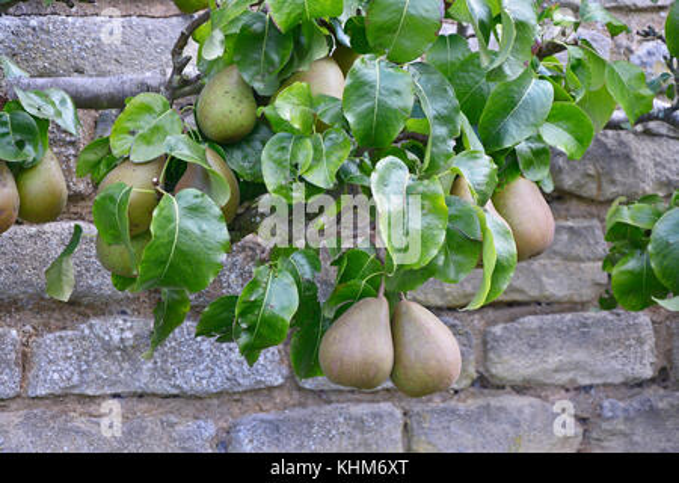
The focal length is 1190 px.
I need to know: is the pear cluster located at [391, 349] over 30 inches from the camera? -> yes
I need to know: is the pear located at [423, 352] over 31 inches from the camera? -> yes
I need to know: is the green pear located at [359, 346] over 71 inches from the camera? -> no
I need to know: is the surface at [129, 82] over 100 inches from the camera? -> no
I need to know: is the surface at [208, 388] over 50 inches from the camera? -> yes
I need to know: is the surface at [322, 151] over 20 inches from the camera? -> yes
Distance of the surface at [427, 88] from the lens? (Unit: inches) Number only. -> 40.0
